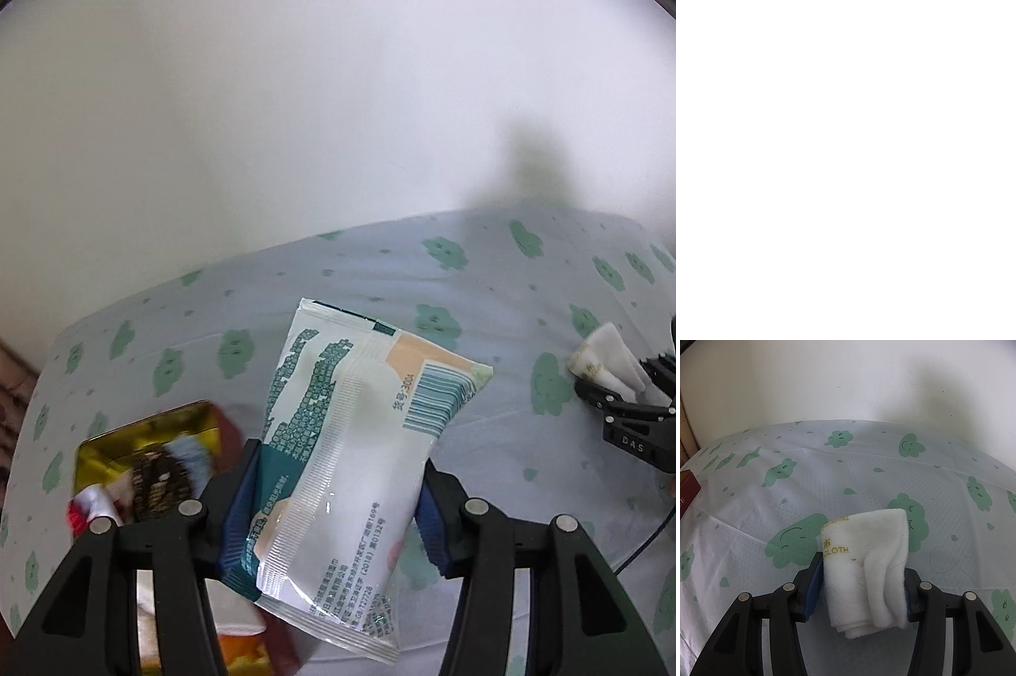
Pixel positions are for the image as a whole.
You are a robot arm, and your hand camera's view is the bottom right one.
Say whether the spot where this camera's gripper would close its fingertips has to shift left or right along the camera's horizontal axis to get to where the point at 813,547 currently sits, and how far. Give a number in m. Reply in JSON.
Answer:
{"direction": "left", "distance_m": 0.038}

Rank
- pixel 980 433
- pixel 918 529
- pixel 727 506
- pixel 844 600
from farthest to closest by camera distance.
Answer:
pixel 980 433 → pixel 727 506 → pixel 918 529 → pixel 844 600

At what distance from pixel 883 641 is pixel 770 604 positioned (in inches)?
3.05

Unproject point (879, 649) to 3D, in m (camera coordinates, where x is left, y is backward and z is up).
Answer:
(-0.019, -0.074, -0.095)

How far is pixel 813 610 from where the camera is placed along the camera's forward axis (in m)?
0.074

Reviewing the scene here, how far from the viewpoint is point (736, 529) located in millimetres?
149

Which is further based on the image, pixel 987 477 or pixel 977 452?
pixel 977 452

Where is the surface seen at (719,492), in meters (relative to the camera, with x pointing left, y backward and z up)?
(0.214, -0.201, 0.029)

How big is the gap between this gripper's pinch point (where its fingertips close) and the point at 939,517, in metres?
0.092

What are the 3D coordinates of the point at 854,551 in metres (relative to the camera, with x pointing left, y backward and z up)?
(-0.004, -0.096, -0.027)

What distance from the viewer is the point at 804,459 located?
0.740ft

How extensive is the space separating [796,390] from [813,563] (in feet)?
1.258

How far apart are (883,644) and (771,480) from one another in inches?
8.76

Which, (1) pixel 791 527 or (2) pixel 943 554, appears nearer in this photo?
(2) pixel 943 554

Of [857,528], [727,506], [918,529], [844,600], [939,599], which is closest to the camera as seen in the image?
[939,599]

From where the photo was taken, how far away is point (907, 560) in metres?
0.117

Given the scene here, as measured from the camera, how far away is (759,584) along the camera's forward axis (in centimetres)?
10.9

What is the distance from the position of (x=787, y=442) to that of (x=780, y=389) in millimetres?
180

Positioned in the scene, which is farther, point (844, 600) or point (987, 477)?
point (987, 477)

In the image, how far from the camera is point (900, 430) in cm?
26.8

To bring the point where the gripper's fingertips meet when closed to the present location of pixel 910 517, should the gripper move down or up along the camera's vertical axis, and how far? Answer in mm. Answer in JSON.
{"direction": "up", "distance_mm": 34}

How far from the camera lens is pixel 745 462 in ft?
0.827

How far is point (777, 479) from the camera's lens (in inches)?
7.92

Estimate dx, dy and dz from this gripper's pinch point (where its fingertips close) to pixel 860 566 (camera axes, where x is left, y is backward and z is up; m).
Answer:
(0.000, 0.036, 0.007)

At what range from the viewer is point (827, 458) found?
22.3 cm

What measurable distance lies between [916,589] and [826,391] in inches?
14.66

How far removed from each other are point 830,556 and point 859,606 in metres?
0.037
